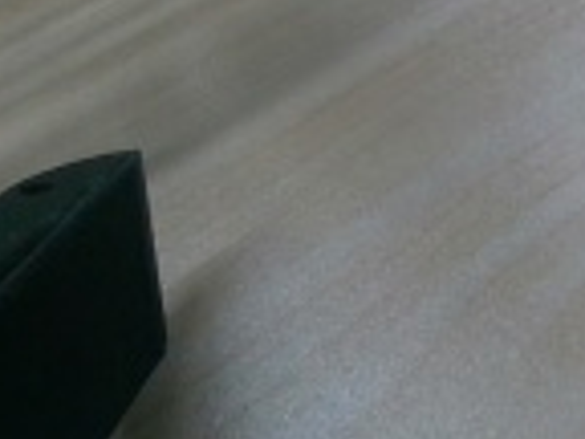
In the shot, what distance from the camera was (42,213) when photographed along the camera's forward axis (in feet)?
0.25

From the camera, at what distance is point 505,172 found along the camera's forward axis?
106 mm

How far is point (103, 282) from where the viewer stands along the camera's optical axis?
8.1 cm

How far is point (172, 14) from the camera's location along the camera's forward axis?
12.7 centimetres

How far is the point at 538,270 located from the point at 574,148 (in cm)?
1.7

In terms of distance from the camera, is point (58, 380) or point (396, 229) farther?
point (396, 229)

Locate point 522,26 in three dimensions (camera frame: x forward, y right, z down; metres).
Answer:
(0.116, 0.031, -0.026)

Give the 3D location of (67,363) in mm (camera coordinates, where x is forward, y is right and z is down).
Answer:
(76, -17, 11)

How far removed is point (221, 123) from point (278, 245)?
0.063 feet

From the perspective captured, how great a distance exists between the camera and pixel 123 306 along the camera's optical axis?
0.09 metres

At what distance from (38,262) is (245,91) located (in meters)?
0.05

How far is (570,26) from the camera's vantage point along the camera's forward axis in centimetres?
11.4

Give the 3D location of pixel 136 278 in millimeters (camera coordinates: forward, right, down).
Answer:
(86, -13, 5)

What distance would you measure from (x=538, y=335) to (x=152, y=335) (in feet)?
0.13

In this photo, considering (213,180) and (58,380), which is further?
(213,180)

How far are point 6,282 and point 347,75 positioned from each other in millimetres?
59

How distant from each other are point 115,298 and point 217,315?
23 mm

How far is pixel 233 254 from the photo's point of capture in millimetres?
108

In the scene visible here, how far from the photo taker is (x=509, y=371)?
0.10m

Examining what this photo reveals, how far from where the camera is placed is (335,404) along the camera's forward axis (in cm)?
9.8
